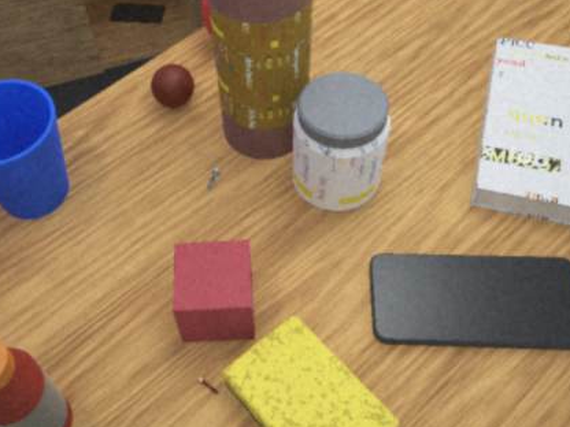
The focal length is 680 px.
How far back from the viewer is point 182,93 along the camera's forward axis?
23.87 inches

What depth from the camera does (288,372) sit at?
1.520 feet

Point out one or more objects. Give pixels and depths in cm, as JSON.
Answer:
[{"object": "bottle", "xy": [13, 396], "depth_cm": 38.5}, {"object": "ball", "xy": [173, 85], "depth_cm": 60.0}]

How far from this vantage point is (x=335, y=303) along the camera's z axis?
0.520 metres

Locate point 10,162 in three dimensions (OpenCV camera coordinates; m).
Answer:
(-0.200, -0.037, 0.482)

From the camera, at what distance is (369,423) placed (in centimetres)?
44.5

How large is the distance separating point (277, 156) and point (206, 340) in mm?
180

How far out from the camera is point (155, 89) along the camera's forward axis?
0.606m

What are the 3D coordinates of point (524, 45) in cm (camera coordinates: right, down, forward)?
(21.4, -15.1, 63.8)

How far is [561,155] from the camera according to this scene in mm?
568

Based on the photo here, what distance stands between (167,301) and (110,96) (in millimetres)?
229

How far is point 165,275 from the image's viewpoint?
53.2cm

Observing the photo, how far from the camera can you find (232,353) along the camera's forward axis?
0.496m
